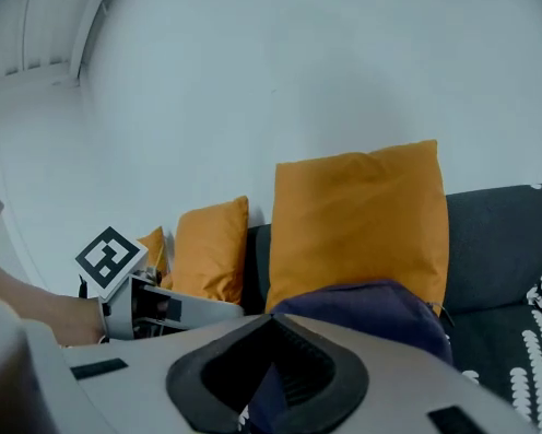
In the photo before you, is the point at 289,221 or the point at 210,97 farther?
the point at 210,97

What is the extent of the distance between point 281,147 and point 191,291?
0.519 meters

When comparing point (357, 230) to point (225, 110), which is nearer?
point (357, 230)

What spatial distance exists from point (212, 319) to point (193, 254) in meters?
0.405

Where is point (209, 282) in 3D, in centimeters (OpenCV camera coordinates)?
(-18.5, 19.2, 44.8)

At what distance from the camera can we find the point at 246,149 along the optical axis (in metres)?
0.513

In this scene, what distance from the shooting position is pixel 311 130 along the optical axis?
406 mm

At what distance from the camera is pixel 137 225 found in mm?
1196

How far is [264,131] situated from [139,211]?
3.819 ft

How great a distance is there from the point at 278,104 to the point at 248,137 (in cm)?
13.3

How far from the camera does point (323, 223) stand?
29.0 cm

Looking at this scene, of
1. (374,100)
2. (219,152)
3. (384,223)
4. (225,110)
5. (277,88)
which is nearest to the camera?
(384,223)

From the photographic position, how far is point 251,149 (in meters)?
0.506

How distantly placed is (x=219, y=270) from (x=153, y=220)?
0.861 meters

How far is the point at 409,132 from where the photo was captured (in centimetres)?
29.9

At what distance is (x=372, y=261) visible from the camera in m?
0.224

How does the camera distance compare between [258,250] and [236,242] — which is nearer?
[236,242]

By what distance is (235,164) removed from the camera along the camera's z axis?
0.554 metres

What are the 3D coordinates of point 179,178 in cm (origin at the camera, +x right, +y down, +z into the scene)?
(-42.5, -18.5, 71.6)

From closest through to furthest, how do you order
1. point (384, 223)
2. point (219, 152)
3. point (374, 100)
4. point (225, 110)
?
point (384, 223) < point (374, 100) < point (225, 110) < point (219, 152)

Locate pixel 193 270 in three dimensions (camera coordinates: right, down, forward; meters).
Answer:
(-0.250, 0.169, 0.486)

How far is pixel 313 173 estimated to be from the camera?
0.344 metres

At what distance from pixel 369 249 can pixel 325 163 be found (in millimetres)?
198
